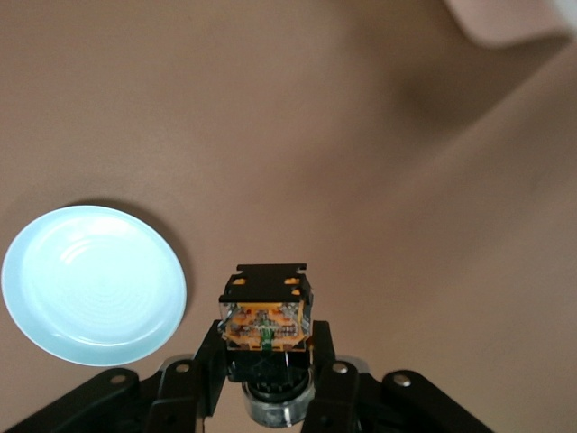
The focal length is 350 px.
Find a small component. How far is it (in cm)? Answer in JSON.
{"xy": [265, 302], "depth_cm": 13.0}
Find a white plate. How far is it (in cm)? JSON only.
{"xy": [95, 286], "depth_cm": 37.6}
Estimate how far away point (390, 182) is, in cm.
38.8
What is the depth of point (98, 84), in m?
0.334
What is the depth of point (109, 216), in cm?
35.5
